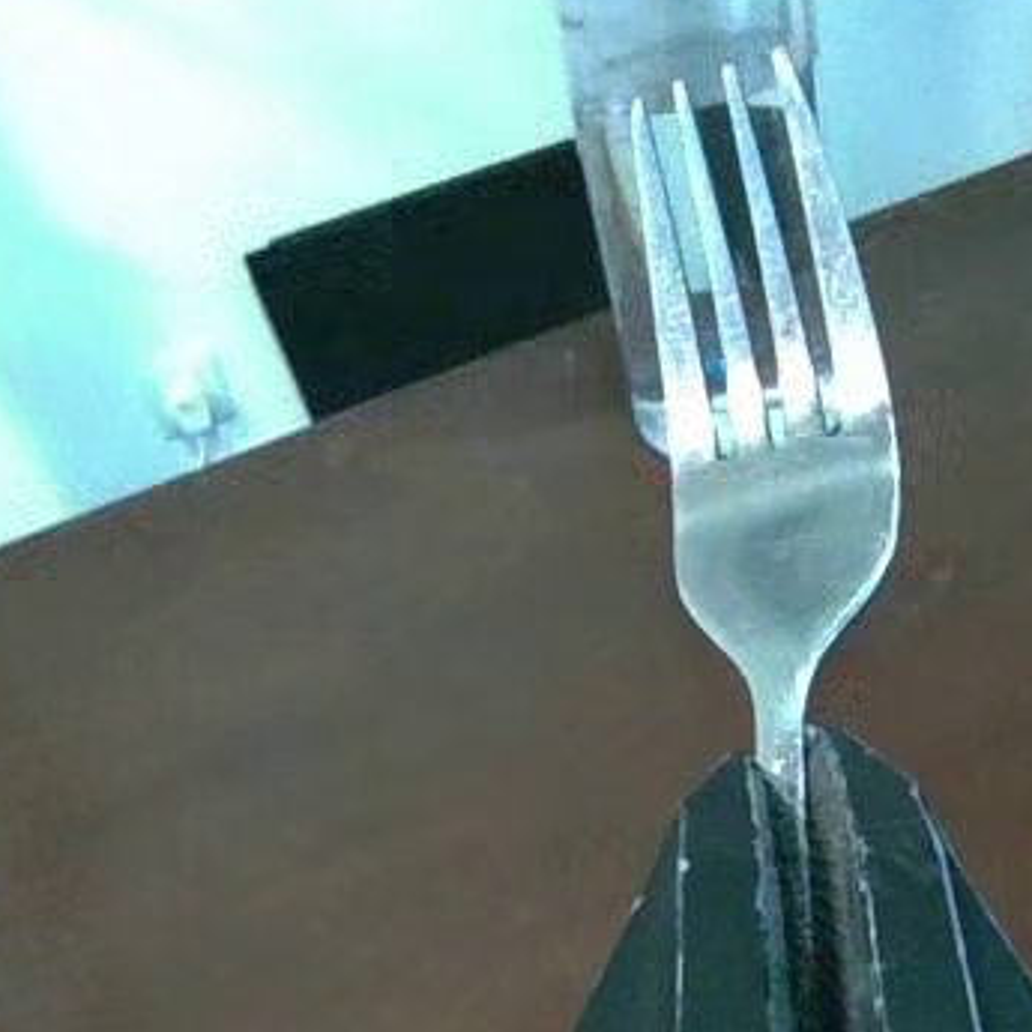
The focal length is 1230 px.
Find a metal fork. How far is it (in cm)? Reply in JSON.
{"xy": [788, 462], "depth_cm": 13.6}
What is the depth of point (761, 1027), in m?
0.073
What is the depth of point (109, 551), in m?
0.424
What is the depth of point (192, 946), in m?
0.284
